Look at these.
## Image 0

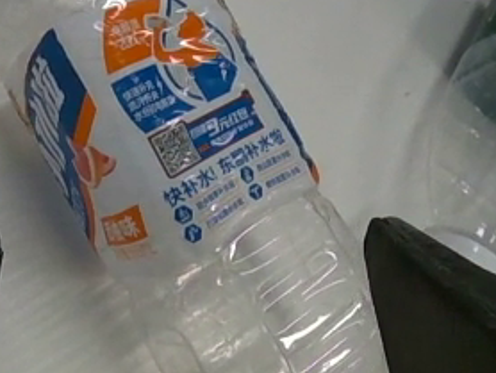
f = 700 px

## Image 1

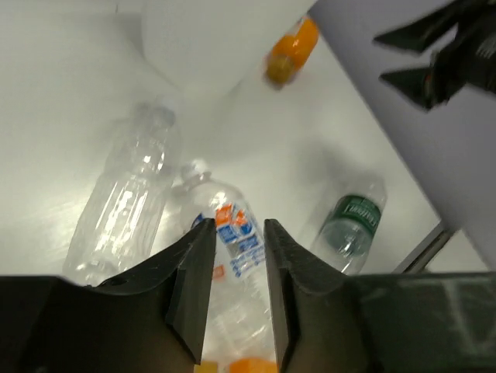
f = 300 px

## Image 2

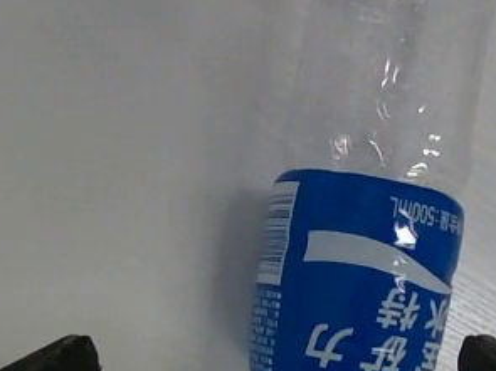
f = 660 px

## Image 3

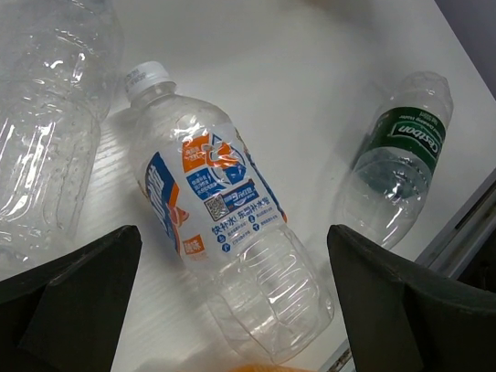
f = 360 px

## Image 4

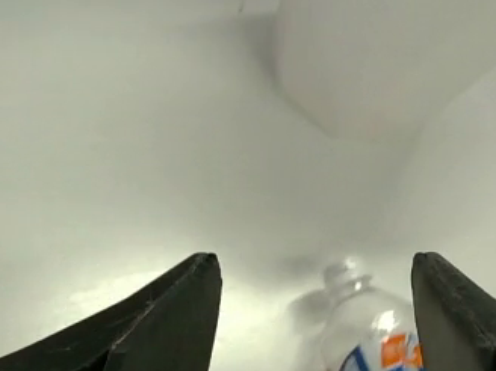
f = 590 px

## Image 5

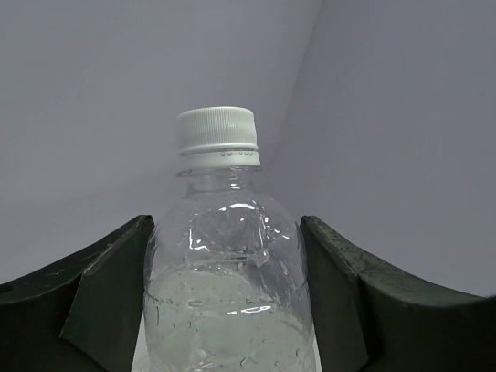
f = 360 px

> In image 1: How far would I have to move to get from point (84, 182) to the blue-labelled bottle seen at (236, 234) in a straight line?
6.1 inches
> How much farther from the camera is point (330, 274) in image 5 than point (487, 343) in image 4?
0.9 inches
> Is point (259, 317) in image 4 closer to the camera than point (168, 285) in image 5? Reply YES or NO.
NO
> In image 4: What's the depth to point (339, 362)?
13.8 inches
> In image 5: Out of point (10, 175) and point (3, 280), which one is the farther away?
point (3, 280)
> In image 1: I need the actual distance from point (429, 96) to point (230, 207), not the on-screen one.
11.3 inches
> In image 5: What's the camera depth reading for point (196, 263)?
4.7 inches
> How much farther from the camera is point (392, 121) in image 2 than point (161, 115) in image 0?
3.5 inches
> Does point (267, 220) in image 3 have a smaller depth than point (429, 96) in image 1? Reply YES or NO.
YES
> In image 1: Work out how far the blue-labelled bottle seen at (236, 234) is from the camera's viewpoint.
11.0 inches
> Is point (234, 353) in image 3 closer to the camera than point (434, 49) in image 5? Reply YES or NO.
YES
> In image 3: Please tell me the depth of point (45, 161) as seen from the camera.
6.6 inches
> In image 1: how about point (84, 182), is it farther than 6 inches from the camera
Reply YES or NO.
YES
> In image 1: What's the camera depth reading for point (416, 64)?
23.7 inches
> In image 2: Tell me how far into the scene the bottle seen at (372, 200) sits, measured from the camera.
7.6 inches
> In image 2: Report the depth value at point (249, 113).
10.0 inches
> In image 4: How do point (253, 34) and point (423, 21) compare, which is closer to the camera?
point (423, 21)
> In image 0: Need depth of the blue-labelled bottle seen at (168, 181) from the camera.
7.0 inches
